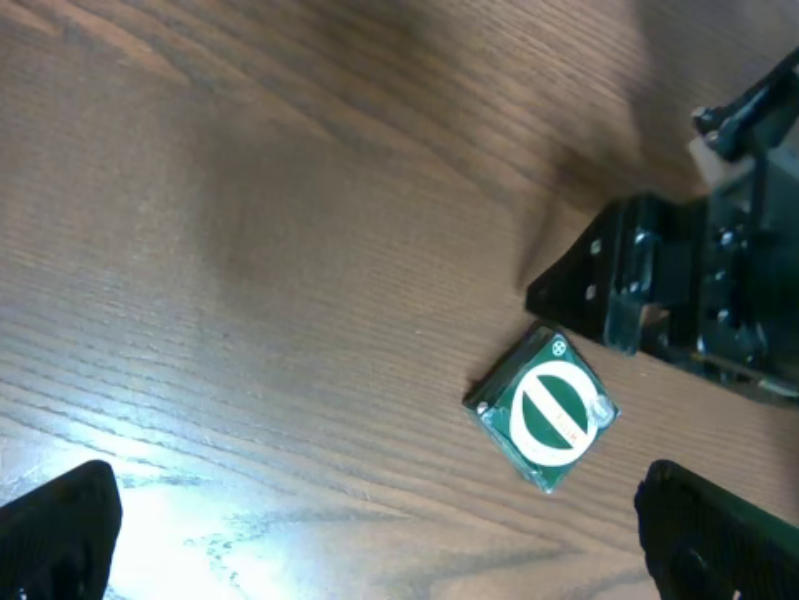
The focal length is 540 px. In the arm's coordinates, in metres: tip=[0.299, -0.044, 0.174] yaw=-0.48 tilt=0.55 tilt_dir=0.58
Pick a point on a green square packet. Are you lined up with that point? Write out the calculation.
Green square packet: pixel (541, 407)
Going straight down, the gripper lands at: (264, 375)
Offset right in the image ≈ 0.143 m
Offset up in the image ≈ -0.018 m
Image right, in the arm's axes = (cos(yaw), sin(yaw)) = (cos(-0.48), sin(-0.48)) = (0.887, -0.462)
Image up, in the arm's axes = (-sin(yaw), cos(yaw)) = (0.462, 0.887)
Move = offset right · image right + offset up · image up = 0.143 · (0.887, -0.462) + (-0.018) · (0.462, 0.887) = (0.119, -0.082) m
Goal = tip + move = (0.299, -0.044) + (0.119, -0.082) = (0.418, -0.126) m
Length of the move = √(0.119² + (-0.082)²) = 0.145 m
Lined up (within 0.02 m)? 0.145 ≥ 0.02, so no
